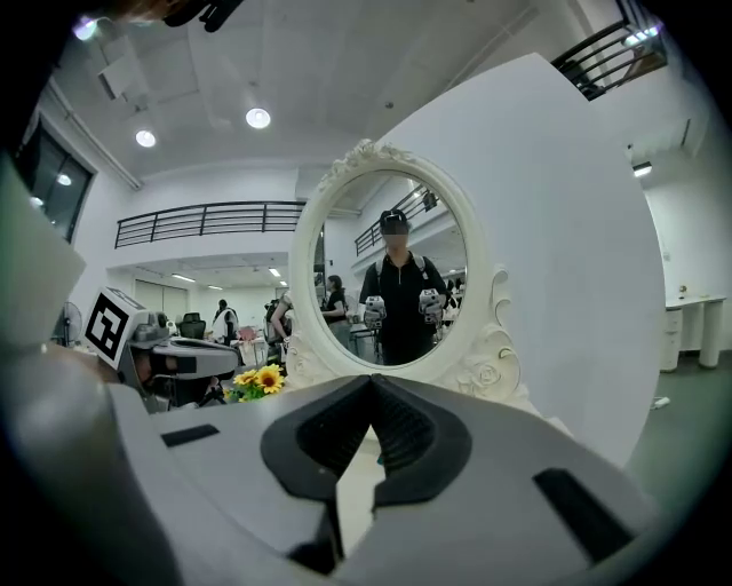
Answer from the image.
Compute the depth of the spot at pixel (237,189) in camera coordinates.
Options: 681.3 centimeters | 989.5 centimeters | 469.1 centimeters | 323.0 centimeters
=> 323.0 centimeters
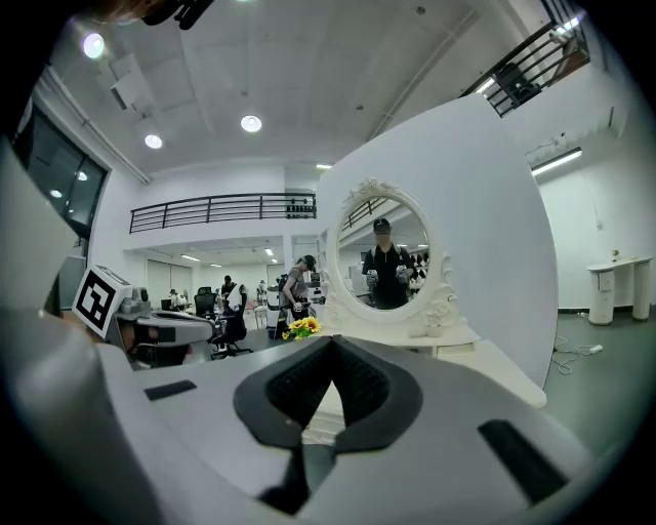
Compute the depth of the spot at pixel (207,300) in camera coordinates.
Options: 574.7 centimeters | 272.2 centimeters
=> 272.2 centimeters
